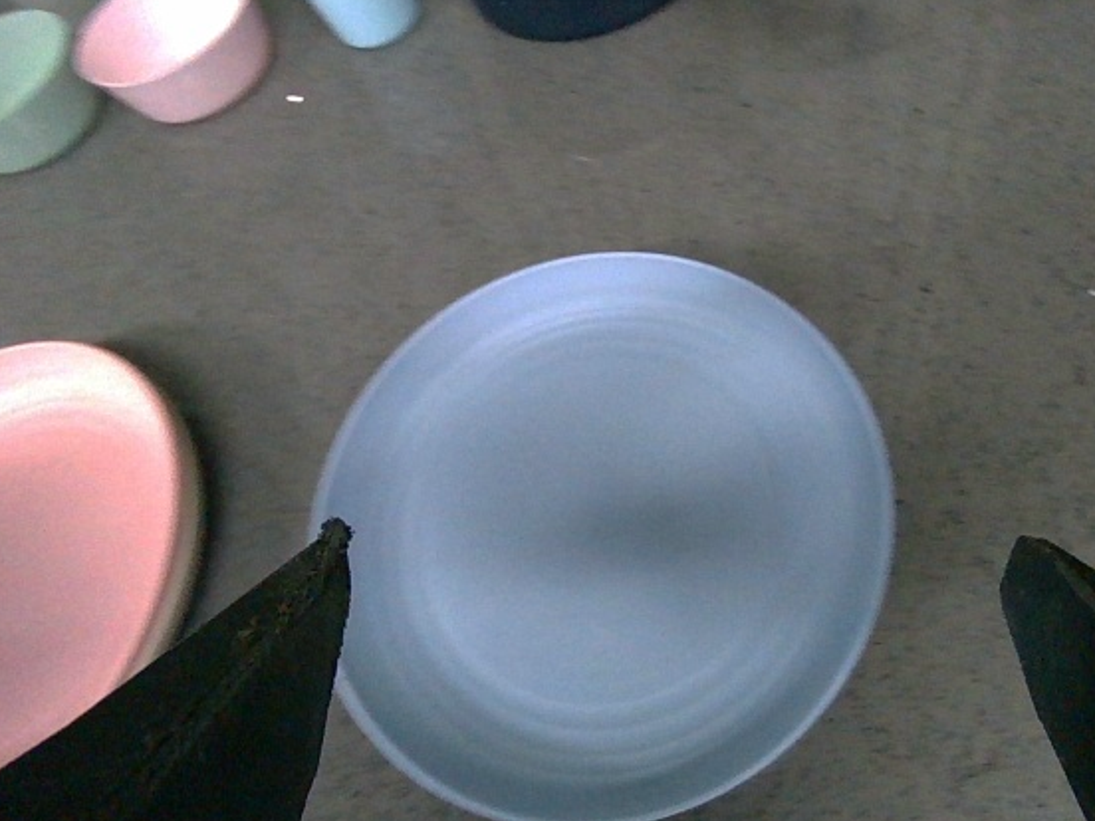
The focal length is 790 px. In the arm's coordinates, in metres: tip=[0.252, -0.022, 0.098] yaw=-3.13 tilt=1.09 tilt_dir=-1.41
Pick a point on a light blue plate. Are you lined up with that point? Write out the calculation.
Light blue plate: at (604, 532)
Going straight down, the gripper lands at: (771, 740)
Offset right in the image ~ -0.058 m
Offset up in the image ~ 0.078 m
Image right, in the arm's axes = (cos(yaw), sin(yaw)) = (cos(-3.13), sin(-3.13)) = (-1.000, -0.012)
Image up, in the arm's axes = (-sin(yaw), cos(yaw)) = (0.012, -1.000)
Move = offset right * image right + offset up * image up = -0.058 * (-1.000, -0.012) + 0.078 * (0.012, -1.000) = (0.059, -0.077) m
Target = tip + move = (0.252, -0.022) + (0.059, -0.077) = (0.311, -0.099) m
Length of the move = sqrt(0.059**2 + (-0.077)**2) = 0.097 m
Lined up (within 0.02 m)? 0.097 >= 0.02, so no
